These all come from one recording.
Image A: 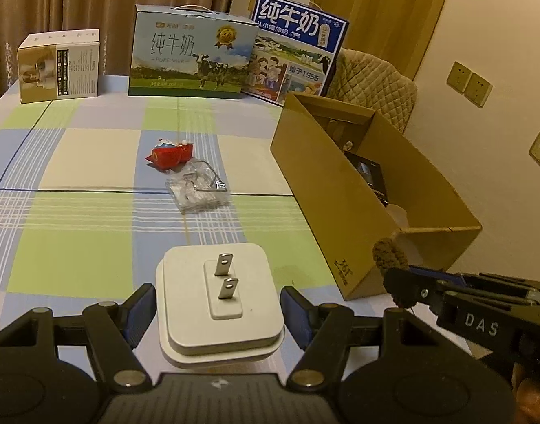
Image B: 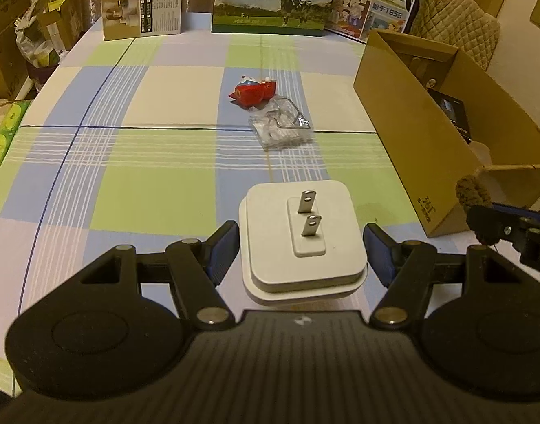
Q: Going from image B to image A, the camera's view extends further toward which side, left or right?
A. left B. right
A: B
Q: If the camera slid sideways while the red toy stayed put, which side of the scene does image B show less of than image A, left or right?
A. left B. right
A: B
